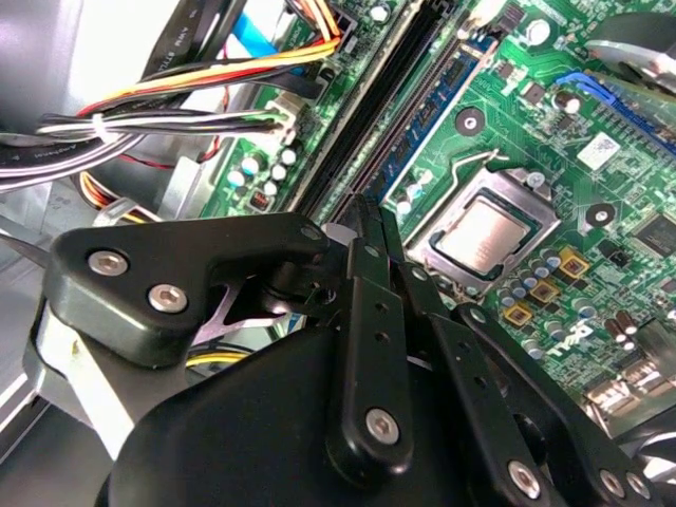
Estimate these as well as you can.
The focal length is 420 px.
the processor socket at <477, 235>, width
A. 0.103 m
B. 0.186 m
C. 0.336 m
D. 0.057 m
D. 0.057 m
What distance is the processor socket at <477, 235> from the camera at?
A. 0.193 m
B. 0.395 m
A. 0.193 m
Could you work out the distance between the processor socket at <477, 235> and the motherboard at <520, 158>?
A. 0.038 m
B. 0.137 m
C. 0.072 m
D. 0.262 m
A. 0.038 m
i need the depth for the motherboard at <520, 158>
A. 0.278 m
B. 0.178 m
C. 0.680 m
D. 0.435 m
B. 0.178 m
